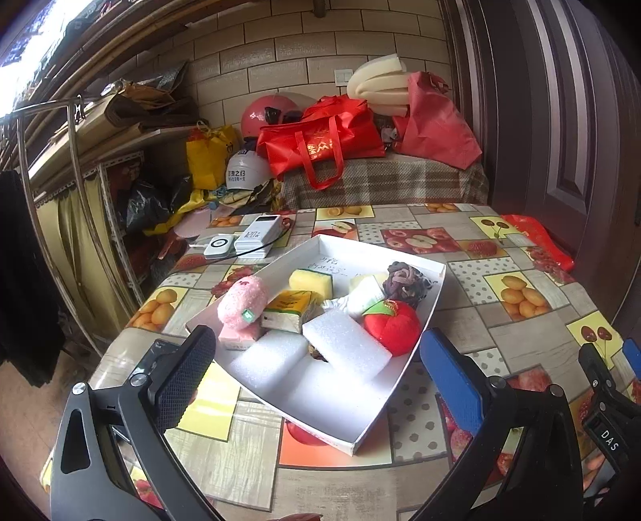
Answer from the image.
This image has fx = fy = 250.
If we keep only the pixel columns to the left of the red plush apple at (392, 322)'s center, is the pink plush toy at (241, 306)'s center kept?
=> Yes.
If the red plush apple and the pink plush toy got mixed up and traded places, where would the pink plush toy sit relative to the red plush apple afterward, right or left?
=> Right.
